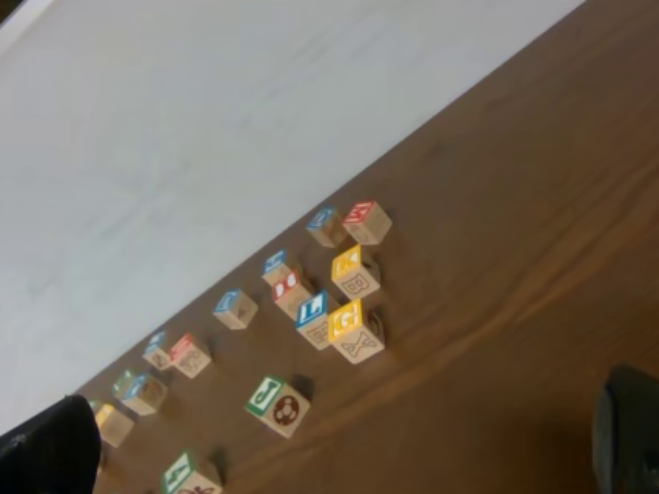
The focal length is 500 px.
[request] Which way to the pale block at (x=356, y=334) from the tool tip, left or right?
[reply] right
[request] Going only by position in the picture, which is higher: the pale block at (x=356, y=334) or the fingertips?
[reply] the pale block at (x=356, y=334)
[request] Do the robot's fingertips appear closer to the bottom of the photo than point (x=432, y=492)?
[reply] no
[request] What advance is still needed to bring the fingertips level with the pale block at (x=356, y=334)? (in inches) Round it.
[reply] 9
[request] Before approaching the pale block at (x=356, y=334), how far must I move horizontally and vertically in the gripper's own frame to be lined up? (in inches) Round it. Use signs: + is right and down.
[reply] (1, 5)
